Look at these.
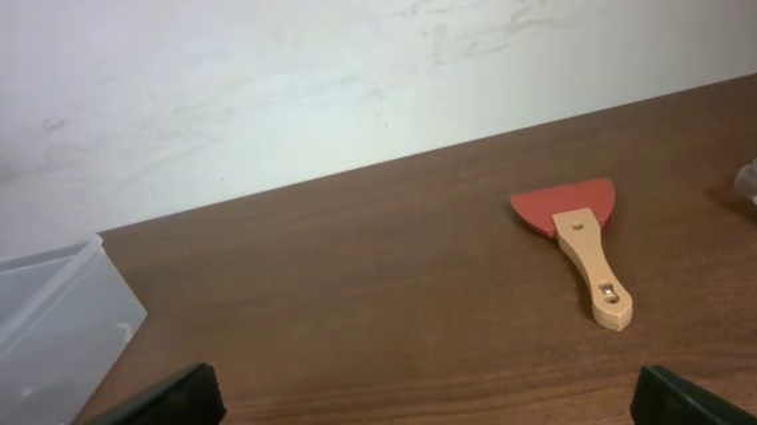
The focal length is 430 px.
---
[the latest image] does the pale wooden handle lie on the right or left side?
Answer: Right.
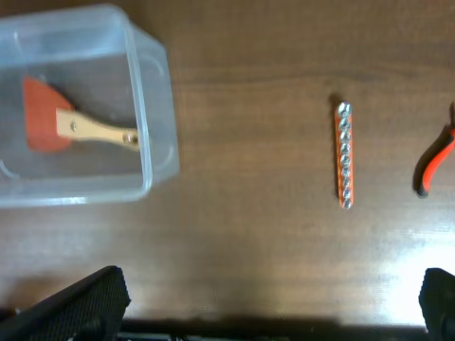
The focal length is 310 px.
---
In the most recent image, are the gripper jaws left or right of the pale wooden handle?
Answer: Right.
